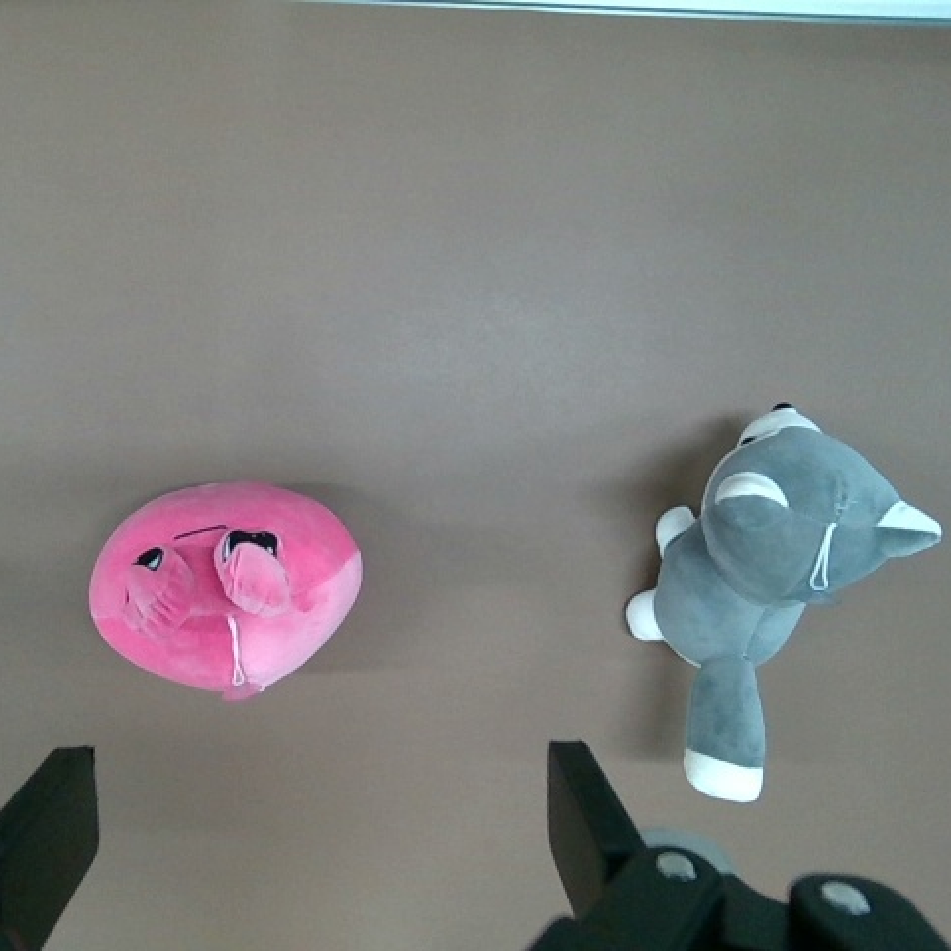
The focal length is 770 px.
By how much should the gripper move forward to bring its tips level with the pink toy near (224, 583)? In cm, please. 28.0 cm.
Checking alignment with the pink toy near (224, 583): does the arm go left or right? Left.
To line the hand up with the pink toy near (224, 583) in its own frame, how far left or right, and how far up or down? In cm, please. Left by 7.3 cm, down by 3.4 cm.
